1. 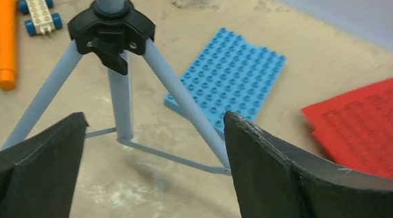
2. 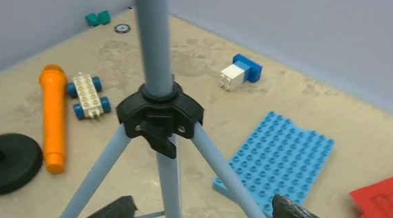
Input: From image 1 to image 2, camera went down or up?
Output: up
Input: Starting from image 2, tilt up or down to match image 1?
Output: down
